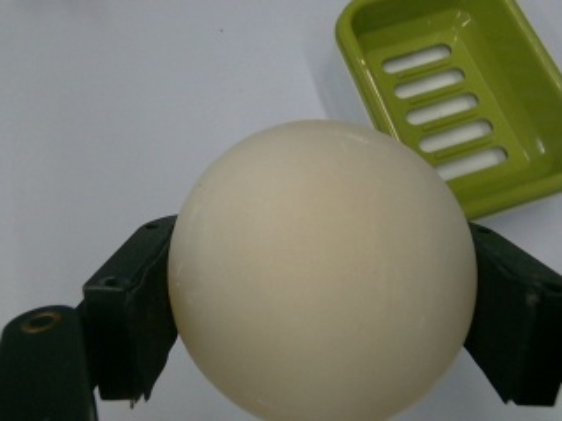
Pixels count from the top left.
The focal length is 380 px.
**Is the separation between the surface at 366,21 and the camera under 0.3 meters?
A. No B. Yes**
B

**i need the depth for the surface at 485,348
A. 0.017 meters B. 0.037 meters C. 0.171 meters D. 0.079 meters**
D

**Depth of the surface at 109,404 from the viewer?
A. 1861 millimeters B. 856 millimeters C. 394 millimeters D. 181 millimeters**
D

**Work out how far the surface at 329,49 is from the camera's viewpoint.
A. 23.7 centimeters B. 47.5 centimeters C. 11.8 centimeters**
A

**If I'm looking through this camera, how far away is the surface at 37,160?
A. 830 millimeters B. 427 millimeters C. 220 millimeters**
C

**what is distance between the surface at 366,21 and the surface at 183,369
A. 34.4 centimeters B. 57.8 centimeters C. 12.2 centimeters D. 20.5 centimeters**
D

